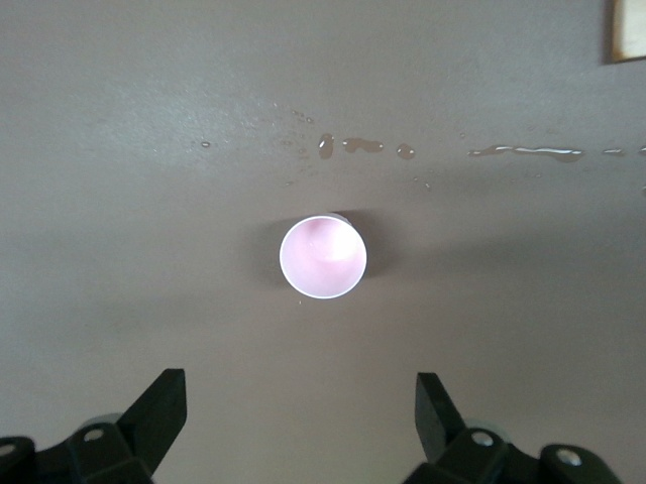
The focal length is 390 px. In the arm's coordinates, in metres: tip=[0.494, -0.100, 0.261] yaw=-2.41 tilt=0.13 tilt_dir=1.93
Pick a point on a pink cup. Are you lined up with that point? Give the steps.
Pink cup: at (324, 257)
Where the gripper would land: (328, 252)
Error right in the image ≈ -0.005 m
Error up in the image ≈ -0.007 m
Image right, in the arm's axes = (cos(yaw), sin(yaw)) = (cos(-2.41), sin(-2.41)) = (-0.744, -0.668)
Image up, in the arm's axes = (-sin(yaw), cos(yaw)) = (0.668, -0.744)
Move = error right · image right + error up · image up = -0.005 · (-0.744, -0.668) + (-0.007) · (0.668, -0.744) = (-0.001, 0.009) m
Goal = tip + move = (0.494, -0.100) + (-0.001, 0.009) = (0.493, -0.091) m
Distance to move = √((-0.001)² + 0.009²) = 0.009 m
Lined up (within 0.02 m)? 0.009 < 0.02, so yes
